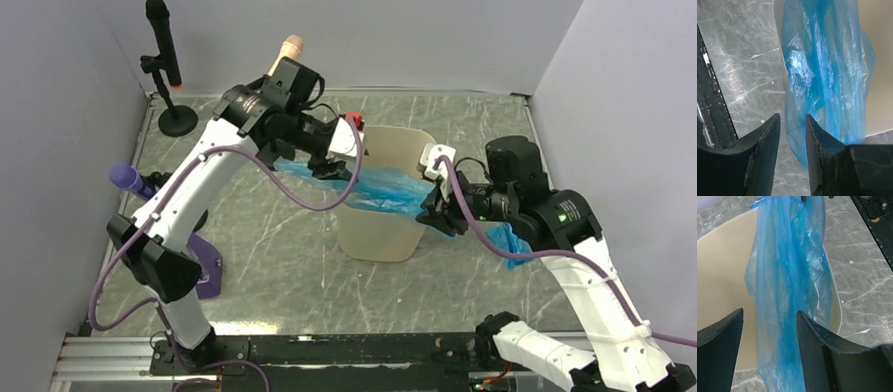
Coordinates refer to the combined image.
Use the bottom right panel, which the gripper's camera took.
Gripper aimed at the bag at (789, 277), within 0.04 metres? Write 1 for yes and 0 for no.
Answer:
1
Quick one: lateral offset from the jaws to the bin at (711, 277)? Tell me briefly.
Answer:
Probably 0.109 metres to the left.
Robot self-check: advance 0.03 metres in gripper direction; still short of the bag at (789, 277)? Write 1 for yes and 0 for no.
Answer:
1
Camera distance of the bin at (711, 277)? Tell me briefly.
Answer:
Roughly 0.279 metres from the viewpoint.
